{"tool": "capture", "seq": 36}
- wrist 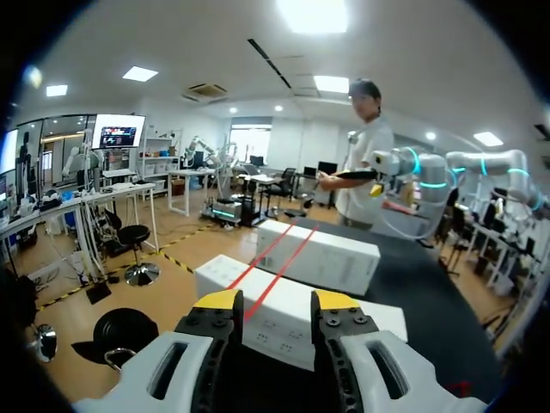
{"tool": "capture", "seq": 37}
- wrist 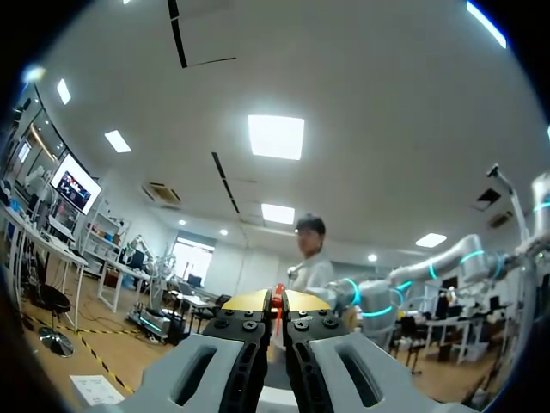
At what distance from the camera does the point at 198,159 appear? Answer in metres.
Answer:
Around 2.43 m.
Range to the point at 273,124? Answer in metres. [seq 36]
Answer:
5.05 m.
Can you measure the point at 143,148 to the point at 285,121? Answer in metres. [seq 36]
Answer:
Estimated: 3.97 m.
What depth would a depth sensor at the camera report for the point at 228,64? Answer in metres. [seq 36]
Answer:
2.13 m, roughly.
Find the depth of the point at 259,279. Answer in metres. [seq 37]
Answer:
I'd estimate 4.89 m.
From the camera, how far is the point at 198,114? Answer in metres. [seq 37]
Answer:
It's 1.72 m away.
